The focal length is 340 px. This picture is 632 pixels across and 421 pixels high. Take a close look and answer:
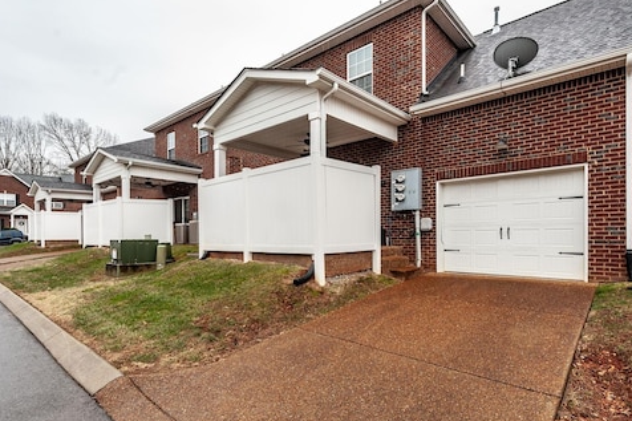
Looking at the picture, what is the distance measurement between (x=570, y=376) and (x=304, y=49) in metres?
10.4

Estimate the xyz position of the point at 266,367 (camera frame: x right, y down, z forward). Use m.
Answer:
(-0.50, 1.61, 3.43)

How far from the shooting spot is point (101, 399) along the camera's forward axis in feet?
10.2

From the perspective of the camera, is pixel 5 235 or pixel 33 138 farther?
pixel 33 138

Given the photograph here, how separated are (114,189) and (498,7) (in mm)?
20447

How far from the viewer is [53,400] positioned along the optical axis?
3138 mm

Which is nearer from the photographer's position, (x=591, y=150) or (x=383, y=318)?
(x=383, y=318)

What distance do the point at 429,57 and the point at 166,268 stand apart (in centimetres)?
844

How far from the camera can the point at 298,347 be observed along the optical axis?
3884 mm

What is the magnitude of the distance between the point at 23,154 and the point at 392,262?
54.6m

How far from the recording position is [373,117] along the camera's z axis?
7429 millimetres

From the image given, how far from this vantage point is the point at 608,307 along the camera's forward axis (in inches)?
170

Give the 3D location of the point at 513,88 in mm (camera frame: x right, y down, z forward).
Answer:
(3823, -2347, 6516)

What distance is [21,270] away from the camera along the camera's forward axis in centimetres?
1147

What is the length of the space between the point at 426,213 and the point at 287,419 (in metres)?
6.03

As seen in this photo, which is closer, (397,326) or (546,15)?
(397,326)

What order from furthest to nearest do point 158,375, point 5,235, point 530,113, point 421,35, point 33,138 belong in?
point 33,138 > point 5,235 > point 421,35 > point 530,113 > point 158,375

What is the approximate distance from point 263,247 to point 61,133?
170ft

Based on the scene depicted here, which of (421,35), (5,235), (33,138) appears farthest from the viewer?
(33,138)

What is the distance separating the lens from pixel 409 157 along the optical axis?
26.4ft

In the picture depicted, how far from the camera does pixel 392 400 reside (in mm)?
2621

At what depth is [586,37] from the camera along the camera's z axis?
700 centimetres

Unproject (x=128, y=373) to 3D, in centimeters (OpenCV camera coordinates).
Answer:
(-190, 166, 346)
